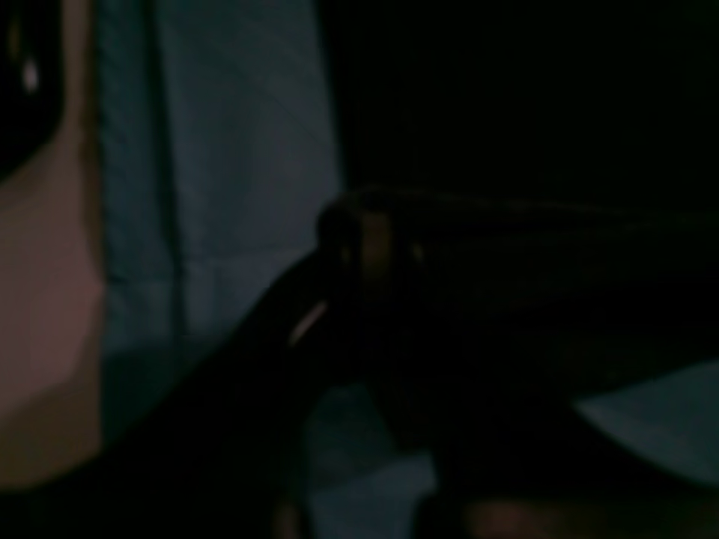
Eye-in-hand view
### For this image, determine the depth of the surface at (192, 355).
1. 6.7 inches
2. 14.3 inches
1

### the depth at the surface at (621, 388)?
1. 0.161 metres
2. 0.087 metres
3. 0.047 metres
1

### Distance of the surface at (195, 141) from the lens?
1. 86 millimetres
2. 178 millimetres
2

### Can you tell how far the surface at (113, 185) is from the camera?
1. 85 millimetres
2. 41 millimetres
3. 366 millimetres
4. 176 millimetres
4

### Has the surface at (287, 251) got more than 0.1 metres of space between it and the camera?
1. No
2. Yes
2

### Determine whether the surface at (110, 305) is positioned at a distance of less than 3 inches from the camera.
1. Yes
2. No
2

